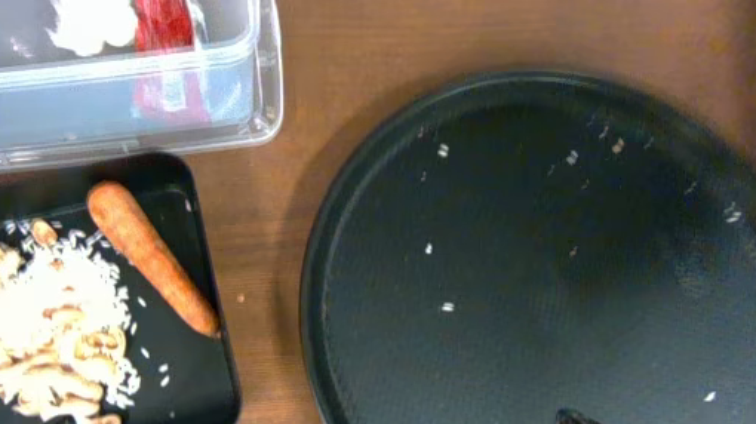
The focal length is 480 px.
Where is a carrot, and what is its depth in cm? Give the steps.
Position in the image: (119, 215)
Edge pixels: (96, 185), (204, 334)
Apparent size = sqrt((204 - 96)^2 + (334 - 185)^2) = 184 px
True size ≈ 11.9 cm
Distance from the camera = focal length * true size / apparent size = 480 * 11.9 / 184 = 31.0 cm
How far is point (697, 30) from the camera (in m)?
0.404
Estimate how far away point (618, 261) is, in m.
0.352
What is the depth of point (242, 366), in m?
0.324
